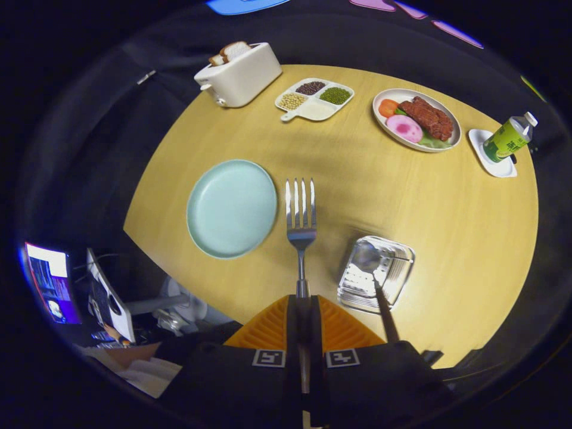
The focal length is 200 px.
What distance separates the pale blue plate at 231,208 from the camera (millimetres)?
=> 371 millimetres
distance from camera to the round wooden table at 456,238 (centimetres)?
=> 24.0 centimetres
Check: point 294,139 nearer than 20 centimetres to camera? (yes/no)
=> No
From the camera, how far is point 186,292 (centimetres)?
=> 122.6 centimetres
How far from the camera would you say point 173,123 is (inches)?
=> 30.6 inches
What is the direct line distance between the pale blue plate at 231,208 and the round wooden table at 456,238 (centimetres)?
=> 42.3 centimetres
